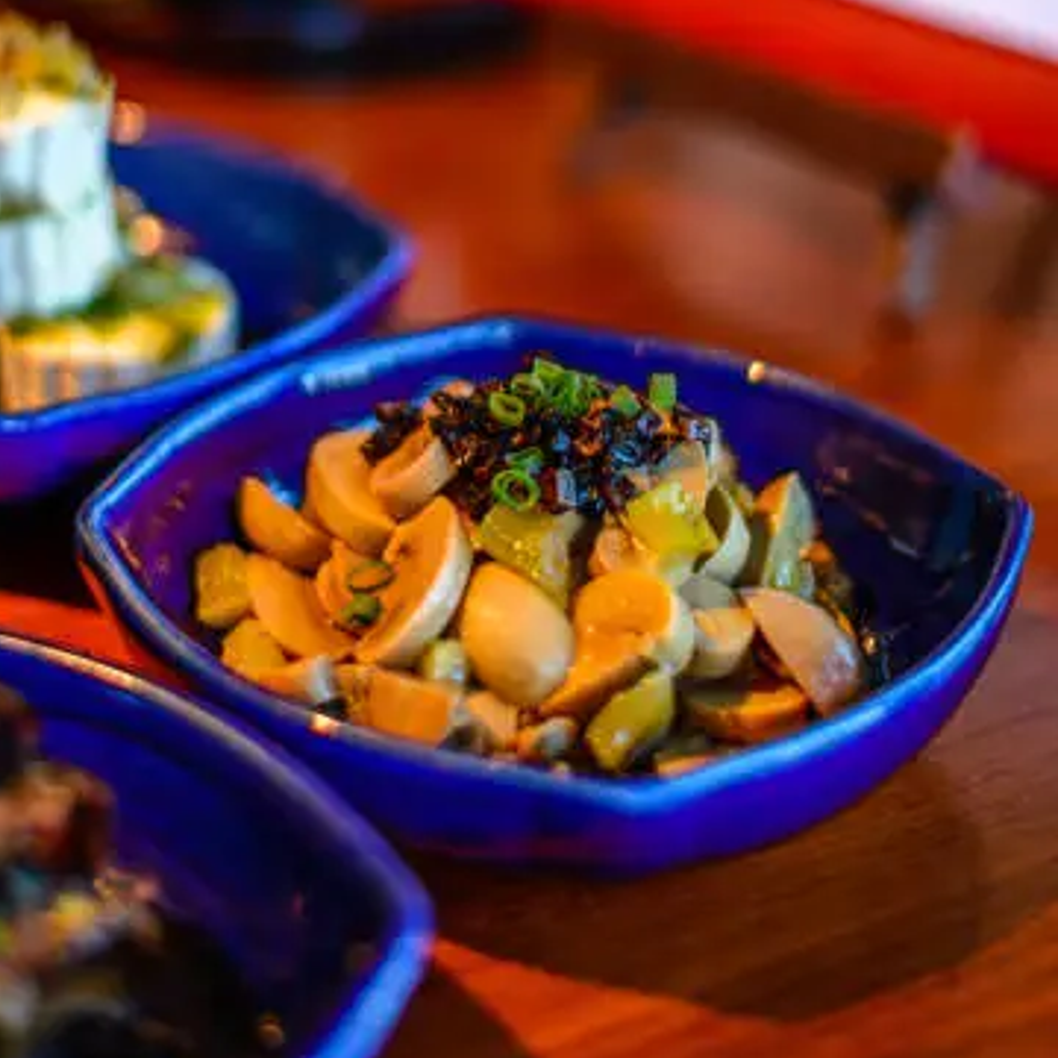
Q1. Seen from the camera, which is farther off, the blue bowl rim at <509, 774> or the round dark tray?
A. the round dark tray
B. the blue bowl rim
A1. A.

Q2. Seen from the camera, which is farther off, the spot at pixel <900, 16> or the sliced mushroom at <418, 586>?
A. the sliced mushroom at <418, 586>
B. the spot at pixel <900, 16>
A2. B.

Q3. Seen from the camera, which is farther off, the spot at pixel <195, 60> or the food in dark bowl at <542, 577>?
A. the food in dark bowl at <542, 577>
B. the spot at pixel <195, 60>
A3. B.

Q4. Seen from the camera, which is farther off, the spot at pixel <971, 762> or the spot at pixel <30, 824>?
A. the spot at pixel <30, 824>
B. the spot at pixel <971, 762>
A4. B.

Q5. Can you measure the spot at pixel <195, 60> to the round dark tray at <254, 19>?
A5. 2.2 cm

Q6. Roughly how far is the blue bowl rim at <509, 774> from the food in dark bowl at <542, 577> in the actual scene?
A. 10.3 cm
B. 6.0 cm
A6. B.

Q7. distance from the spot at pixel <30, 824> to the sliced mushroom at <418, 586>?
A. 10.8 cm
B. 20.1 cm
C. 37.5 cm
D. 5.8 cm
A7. A.

